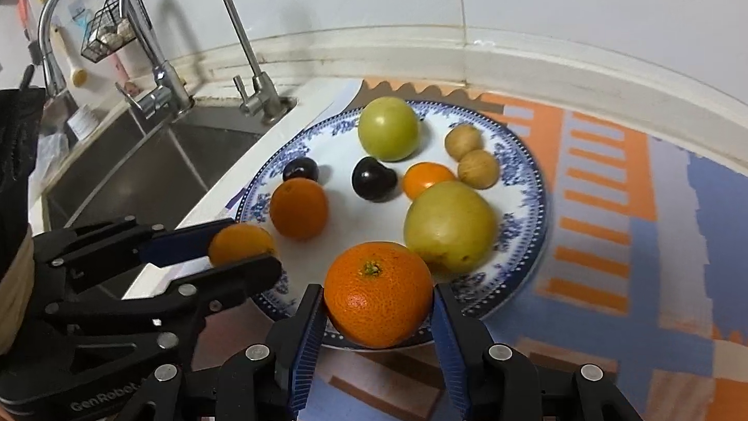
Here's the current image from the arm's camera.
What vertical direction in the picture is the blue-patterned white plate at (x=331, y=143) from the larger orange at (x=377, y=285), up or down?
Up.
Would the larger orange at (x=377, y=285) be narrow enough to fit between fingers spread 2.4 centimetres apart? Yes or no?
No.
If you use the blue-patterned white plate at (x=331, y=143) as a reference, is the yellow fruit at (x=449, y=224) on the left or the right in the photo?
Right.
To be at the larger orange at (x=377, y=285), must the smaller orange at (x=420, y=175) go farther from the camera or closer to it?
Closer.
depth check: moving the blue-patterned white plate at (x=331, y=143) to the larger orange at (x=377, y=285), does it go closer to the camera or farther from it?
Closer.
